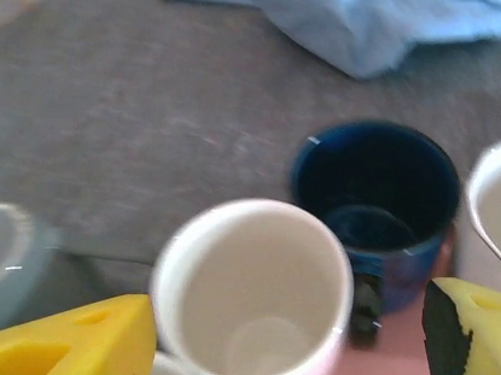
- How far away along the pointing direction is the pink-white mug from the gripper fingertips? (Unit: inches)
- about 5 in
